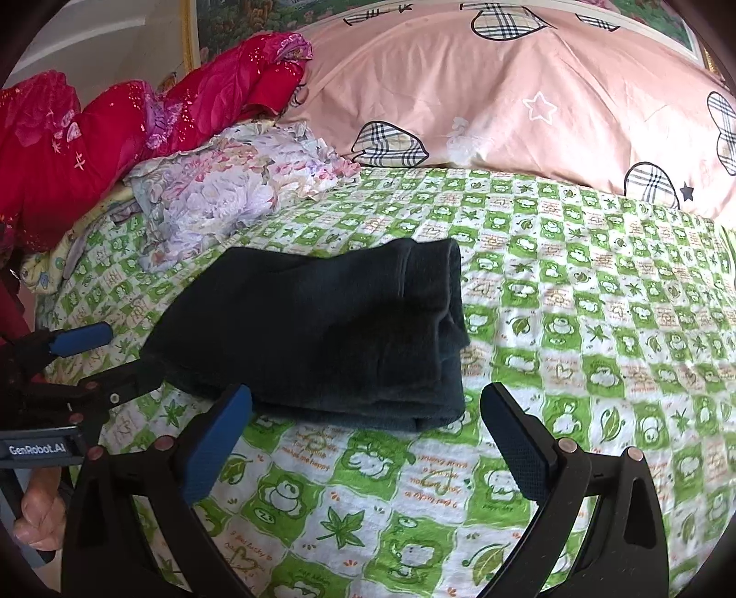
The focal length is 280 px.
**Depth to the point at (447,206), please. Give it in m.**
0.378m, roughly.

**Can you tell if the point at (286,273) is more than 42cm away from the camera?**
no

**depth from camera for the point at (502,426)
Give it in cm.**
About 8.5cm.

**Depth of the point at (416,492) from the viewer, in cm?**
Its depth is about 12.7cm.

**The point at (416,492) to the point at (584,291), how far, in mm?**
Roughly 258mm.

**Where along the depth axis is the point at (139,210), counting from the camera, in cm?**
It's roughly 38.9cm from the lens.

